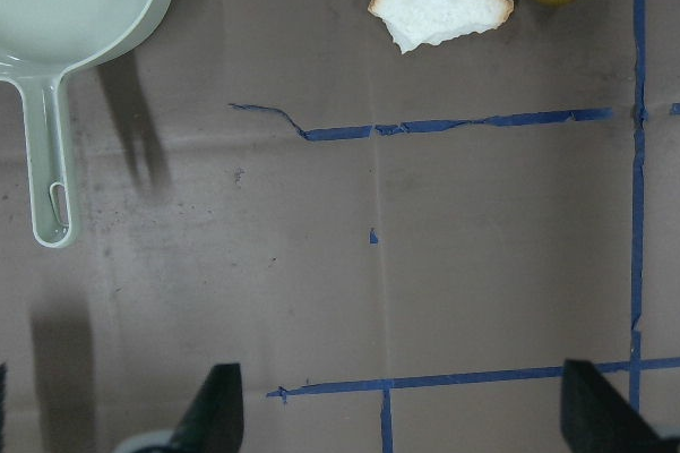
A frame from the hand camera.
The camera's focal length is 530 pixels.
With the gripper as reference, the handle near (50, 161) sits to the left.
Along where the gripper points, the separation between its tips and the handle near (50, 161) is 237 millimetres.
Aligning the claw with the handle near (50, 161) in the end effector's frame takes 244 millimetres left and 49 millimetres up.
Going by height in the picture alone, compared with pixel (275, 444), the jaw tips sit higher.
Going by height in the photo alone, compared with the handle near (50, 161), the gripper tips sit lower.
